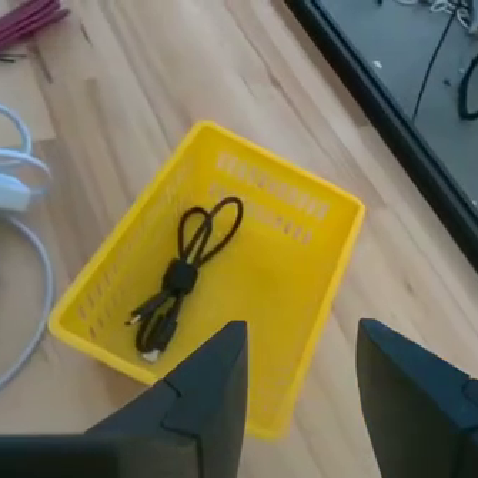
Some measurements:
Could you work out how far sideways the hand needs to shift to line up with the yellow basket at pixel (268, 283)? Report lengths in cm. left 0.7
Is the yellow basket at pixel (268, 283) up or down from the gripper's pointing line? down
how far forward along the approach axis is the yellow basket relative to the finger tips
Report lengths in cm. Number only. 17.8
